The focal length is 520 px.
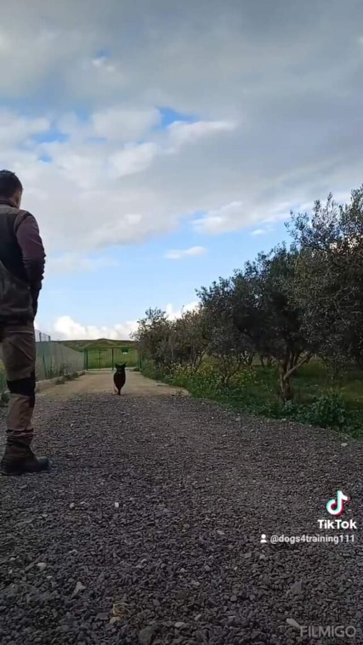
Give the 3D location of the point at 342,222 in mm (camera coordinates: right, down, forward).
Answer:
(2489, -1554, 7996)

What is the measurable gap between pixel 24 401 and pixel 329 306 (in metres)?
5.45

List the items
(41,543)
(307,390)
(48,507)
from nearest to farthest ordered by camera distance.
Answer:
1. (41,543)
2. (48,507)
3. (307,390)

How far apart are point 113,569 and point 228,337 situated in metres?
10.7

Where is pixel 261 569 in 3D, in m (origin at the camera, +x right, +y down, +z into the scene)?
(0.36, 1.10, 2.29)

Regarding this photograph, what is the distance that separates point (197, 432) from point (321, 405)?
8.65 ft

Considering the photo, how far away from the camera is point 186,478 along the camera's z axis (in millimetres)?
3854

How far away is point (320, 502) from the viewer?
3.37 m

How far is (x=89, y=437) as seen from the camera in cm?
567

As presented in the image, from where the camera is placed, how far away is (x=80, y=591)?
2.04 metres

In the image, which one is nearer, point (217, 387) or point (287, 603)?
point (287, 603)

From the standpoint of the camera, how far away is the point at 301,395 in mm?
12594

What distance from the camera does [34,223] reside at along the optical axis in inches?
150

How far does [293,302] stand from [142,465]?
6395 millimetres

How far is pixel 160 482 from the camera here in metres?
3.71

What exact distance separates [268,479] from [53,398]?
8.89 meters

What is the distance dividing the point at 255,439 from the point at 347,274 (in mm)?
3041

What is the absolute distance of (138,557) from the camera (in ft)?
7.75

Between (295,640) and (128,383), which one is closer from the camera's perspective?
(295,640)

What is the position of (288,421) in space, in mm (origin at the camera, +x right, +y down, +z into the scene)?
(1699, 1569, 8227)

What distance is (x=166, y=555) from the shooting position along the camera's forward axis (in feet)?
7.86

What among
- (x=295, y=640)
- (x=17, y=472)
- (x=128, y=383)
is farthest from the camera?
(x=128, y=383)

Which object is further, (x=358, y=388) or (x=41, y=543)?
(x=358, y=388)
